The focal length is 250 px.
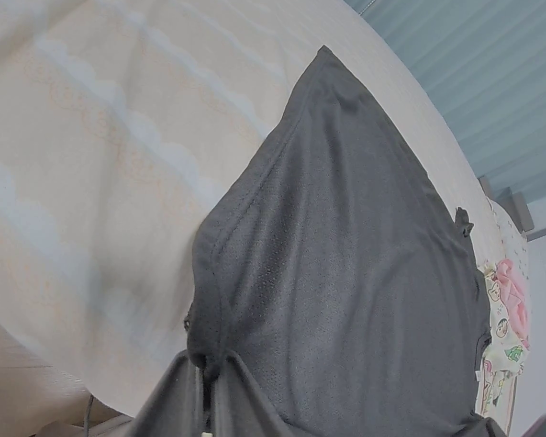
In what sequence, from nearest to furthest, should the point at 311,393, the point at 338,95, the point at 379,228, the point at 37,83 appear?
1. the point at 37,83
2. the point at 311,393
3. the point at 379,228
4. the point at 338,95

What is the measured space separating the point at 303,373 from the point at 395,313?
0.125 metres

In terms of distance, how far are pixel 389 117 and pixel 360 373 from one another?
0.388 m

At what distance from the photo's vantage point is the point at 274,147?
0.176 m

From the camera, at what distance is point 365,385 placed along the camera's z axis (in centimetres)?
17.6

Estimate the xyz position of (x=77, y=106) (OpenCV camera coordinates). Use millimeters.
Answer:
(-96, -60, 95)

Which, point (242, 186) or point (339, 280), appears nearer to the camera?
point (242, 186)

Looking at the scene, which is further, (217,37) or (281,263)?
(217,37)

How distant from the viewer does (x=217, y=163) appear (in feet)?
0.461

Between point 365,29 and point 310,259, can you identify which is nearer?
point 310,259

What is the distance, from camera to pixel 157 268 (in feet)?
0.327

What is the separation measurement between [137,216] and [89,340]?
6.1 centimetres

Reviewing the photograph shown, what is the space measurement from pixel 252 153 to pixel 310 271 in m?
0.083

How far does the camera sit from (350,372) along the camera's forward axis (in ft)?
0.544

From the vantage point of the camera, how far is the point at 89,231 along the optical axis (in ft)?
0.278

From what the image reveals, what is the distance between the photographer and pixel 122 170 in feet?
0.335

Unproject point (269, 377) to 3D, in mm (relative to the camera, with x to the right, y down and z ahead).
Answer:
(2, 85, 121)

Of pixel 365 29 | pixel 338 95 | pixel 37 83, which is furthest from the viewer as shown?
pixel 365 29

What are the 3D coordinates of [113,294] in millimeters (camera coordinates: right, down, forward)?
(-65, 32, 86)

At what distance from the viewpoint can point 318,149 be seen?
21.3 centimetres

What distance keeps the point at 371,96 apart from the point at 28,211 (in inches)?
16.56

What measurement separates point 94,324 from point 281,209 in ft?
0.394

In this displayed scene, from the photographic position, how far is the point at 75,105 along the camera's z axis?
0.094 m
